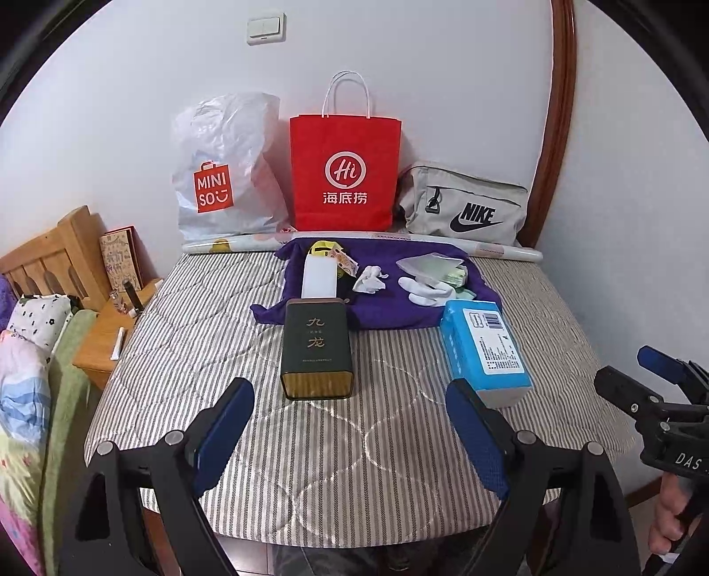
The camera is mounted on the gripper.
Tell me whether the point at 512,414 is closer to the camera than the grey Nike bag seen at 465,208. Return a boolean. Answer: True
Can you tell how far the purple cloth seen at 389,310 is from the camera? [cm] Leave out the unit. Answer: 39.7
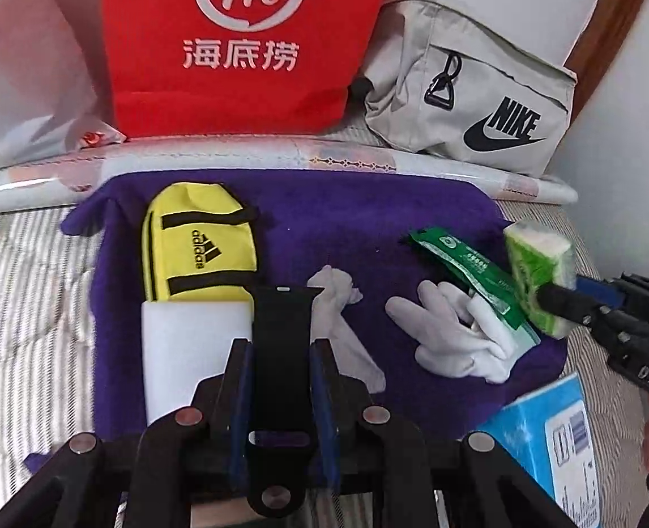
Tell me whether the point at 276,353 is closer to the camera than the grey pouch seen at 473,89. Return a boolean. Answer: True
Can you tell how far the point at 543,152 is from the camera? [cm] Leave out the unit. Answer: 39.3
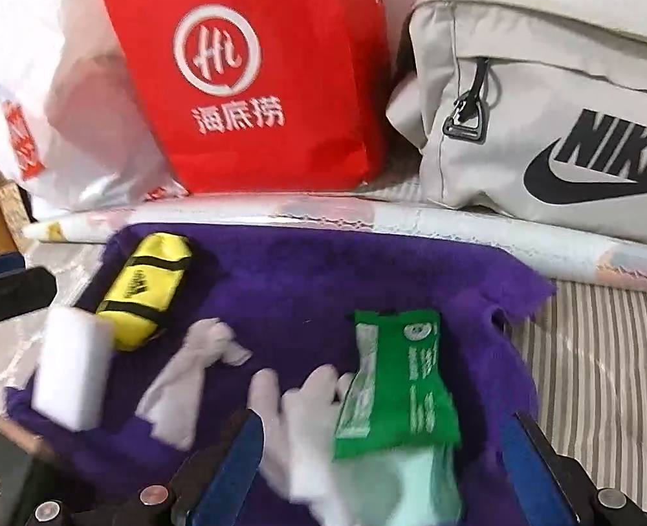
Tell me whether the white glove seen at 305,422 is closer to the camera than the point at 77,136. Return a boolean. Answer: True
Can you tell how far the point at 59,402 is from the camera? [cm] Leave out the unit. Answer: 22.3
